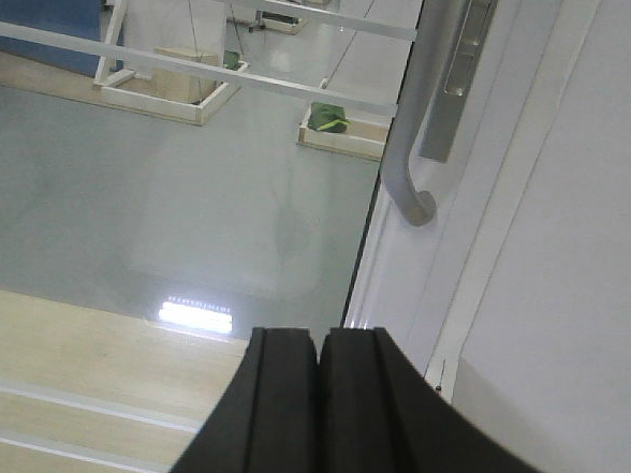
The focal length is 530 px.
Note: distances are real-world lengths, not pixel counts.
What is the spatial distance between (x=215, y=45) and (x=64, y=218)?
267 millimetres

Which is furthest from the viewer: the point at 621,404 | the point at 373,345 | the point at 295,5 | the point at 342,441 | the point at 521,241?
the point at 621,404

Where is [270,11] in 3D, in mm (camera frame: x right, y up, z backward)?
(-38, 191, -446)

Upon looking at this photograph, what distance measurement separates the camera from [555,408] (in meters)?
0.626

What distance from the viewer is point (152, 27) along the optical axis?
45.9 centimetres

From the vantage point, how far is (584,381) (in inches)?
23.92

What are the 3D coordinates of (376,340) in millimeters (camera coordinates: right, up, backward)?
(12, -21, -107)

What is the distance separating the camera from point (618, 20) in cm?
43.4

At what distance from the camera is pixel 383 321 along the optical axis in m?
0.570

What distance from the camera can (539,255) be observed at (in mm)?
532

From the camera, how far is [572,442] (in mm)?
651

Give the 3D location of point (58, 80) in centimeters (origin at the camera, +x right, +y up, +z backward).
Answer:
(-23.9, 14.5, -49.7)

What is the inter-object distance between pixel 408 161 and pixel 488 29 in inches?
4.96

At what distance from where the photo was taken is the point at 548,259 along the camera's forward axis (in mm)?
534

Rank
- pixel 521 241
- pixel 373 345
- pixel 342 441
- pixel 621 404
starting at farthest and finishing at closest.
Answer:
pixel 621 404 > pixel 521 241 > pixel 373 345 > pixel 342 441

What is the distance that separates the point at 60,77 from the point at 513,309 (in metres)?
0.502

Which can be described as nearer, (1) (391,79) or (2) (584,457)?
(1) (391,79)

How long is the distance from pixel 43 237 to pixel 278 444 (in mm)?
604

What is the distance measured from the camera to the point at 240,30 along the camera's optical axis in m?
0.453

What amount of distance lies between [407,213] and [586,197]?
171 millimetres

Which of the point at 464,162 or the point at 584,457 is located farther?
the point at 584,457

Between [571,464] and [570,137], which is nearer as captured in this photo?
[570,137]

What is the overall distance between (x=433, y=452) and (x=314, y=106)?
433 millimetres
